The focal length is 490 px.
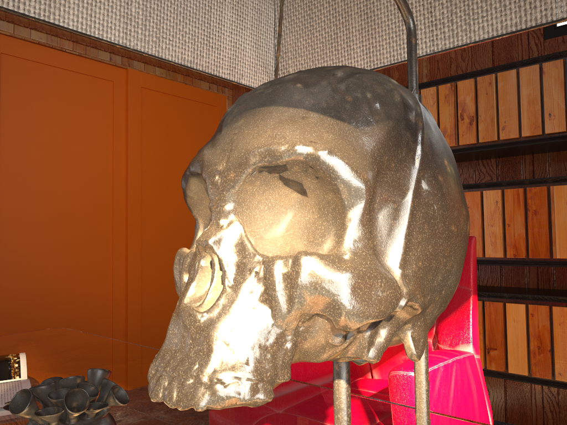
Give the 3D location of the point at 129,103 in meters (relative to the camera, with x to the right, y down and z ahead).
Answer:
(-1.00, -0.71, 3.17)

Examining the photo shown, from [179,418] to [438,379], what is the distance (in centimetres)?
61

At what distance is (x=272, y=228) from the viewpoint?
0.21 m

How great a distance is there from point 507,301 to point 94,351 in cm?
177

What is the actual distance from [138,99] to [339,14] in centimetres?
304

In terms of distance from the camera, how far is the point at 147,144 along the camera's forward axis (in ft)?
10.8

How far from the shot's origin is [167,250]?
337 centimetres

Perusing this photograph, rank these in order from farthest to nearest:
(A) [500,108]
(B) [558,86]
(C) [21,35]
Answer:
(C) [21,35] > (A) [500,108] > (B) [558,86]

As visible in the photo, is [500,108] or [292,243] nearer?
[292,243]

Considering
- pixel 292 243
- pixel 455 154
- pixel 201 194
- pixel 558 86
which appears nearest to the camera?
pixel 292 243

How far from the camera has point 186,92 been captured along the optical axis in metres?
3.54

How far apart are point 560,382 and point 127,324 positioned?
239 centimetres

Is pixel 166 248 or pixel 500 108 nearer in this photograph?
pixel 500 108

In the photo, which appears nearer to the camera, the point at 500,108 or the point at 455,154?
the point at 500,108

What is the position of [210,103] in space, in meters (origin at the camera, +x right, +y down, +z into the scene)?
(-0.55, -0.83, 3.71)

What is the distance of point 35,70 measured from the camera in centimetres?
277

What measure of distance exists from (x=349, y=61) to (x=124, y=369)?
107 cm

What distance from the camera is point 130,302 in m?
3.12

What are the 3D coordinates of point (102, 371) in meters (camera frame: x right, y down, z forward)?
(-0.20, 0.18, 0.55)

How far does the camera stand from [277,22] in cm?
46

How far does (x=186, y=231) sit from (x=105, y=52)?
128cm

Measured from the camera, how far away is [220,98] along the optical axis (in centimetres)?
379

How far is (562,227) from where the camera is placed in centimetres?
208
